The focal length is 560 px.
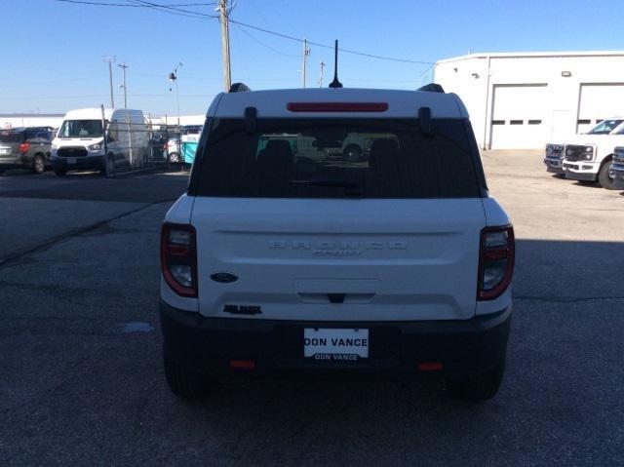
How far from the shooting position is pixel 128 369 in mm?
4105

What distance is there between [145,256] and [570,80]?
108 feet

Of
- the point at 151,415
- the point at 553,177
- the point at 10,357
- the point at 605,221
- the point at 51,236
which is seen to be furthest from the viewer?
the point at 553,177

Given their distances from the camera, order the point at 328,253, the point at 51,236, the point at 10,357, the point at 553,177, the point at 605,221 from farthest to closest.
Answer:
the point at 553,177 → the point at 605,221 → the point at 51,236 → the point at 10,357 → the point at 328,253

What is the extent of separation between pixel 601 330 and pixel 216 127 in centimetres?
387

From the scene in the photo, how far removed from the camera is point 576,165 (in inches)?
683

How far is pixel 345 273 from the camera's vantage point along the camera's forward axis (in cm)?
276

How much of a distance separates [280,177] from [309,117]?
37cm

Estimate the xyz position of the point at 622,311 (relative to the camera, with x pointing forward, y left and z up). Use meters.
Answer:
(5.47, -3.02, -0.76)

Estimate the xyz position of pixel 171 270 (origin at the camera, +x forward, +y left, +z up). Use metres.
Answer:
(2.91, 0.73, -0.19)

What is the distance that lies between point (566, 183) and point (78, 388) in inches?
725

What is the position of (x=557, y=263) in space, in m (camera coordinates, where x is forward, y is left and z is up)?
(7.46, -3.25, -0.40)

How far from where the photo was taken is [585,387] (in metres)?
3.85

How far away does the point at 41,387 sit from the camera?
12.5 ft

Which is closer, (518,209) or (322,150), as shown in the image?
(322,150)

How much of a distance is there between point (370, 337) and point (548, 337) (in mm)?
2615

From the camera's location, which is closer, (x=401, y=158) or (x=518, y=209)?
(x=401, y=158)

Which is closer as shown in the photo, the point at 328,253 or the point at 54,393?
the point at 328,253

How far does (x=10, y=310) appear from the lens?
5383mm

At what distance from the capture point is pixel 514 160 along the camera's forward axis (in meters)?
29.0

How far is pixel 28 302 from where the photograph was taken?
5.62 meters

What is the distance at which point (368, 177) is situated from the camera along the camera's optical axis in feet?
9.63

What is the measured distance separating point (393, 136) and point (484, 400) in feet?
5.88
